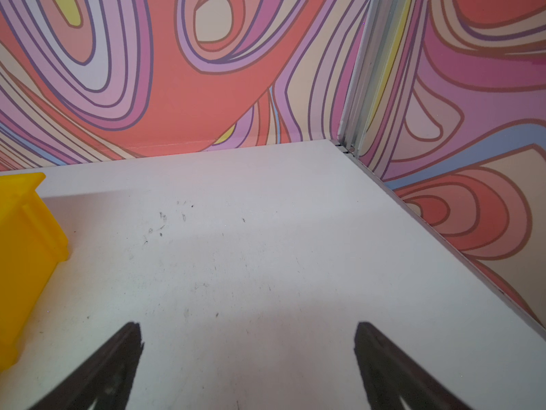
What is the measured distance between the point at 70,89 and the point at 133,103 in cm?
9.1

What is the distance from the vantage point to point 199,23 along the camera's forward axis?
0.327m

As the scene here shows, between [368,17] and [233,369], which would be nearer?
[233,369]

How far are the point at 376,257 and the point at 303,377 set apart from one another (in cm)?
13.7

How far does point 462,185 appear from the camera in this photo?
1.044ft

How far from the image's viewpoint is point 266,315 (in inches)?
7.65

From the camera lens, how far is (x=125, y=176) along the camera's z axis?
328 millimetres

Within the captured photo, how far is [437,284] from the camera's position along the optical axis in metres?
0.235

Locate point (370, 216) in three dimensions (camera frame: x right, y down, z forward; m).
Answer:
(0.116, 0.013, 0.299)

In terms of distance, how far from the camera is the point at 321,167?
0.379 metres

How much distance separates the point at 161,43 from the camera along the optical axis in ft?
1.067

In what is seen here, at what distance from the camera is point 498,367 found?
0.613ft

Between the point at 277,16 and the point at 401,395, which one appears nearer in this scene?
the point at 401,395

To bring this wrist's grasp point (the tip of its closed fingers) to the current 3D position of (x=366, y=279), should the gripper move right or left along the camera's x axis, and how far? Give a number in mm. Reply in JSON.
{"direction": "right", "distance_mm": 100}

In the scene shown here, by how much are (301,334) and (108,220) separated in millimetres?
247

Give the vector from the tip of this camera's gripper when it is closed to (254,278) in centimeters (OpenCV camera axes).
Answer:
(-0.6, 1.6, 12.6)

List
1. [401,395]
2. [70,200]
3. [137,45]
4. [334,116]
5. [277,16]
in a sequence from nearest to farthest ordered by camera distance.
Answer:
[401,395] → [70,200] → [137,45] → [277,16] → [334,116]

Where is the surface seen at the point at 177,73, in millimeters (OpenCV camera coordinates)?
(-155, -199, 353)

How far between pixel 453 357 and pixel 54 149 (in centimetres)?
57.3

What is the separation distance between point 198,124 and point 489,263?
0.449 meters

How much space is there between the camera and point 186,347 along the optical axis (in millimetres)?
169

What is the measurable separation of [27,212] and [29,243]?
2.5 cm

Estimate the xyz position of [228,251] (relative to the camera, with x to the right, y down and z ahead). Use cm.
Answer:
(-4.9, 4.7, 24.1)

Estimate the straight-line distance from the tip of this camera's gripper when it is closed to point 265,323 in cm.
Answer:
10.5

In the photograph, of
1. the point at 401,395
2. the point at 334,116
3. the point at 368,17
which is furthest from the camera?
the point at 334,116

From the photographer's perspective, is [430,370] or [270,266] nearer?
[430,370]

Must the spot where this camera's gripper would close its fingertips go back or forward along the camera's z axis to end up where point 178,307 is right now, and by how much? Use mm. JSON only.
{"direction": "forward", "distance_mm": 97}
